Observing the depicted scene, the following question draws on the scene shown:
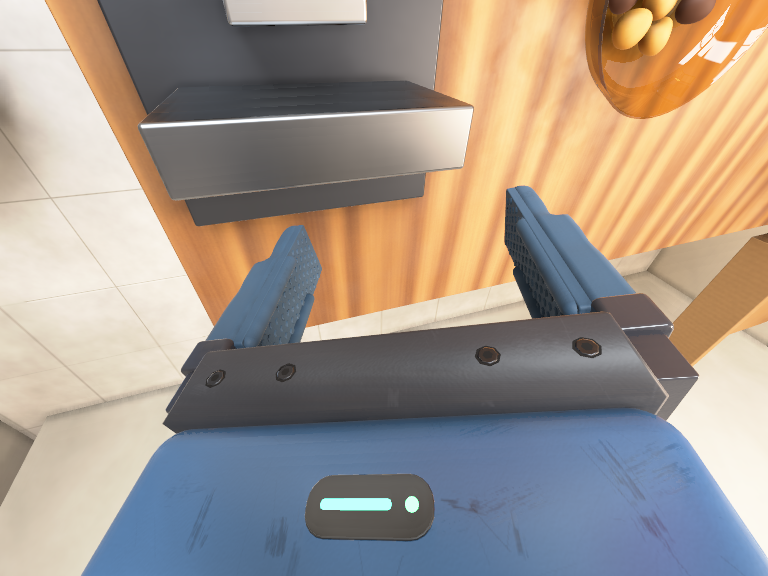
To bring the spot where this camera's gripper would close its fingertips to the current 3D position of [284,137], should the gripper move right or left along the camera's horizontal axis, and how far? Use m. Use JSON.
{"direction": "left", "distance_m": 0.051}

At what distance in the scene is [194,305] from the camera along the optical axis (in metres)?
1.11

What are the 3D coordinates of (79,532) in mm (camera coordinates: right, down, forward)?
(-939, 754, 942)

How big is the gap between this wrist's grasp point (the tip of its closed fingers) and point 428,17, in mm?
143

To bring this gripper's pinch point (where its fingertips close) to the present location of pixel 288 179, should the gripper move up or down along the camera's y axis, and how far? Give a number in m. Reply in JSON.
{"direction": "up", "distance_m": 0.022}

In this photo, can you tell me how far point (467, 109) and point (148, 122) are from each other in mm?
131

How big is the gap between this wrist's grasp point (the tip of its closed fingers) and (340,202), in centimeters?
11.1

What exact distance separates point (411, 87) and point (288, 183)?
0.10m

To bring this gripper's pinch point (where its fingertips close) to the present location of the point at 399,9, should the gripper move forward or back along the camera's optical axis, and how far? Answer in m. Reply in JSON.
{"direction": "forward", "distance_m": 0.029}

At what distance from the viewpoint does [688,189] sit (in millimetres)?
416

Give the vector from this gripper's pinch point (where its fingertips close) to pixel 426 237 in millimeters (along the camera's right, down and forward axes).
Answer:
(36, -27, 175)

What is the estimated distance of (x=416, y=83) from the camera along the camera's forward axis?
0.21 metres

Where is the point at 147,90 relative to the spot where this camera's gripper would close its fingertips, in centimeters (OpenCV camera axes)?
(-13.9, -8.1, 1.7)

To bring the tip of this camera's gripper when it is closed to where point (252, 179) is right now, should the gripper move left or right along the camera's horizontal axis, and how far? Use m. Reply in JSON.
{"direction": "left", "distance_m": 0.067}

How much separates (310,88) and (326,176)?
0.231 feet

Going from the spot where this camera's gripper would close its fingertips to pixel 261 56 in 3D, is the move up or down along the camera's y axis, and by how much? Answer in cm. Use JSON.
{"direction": "up", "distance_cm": 10.4}

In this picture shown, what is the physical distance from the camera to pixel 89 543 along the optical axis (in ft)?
3.03

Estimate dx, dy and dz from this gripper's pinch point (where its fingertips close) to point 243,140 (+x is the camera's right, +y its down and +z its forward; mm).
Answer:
(-66, -32, -28)

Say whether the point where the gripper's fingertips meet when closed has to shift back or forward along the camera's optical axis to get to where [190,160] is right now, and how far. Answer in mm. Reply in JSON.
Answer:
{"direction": "back", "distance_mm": 29}

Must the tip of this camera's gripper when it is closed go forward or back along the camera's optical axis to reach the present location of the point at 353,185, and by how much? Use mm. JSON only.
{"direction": "forward", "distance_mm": 87}
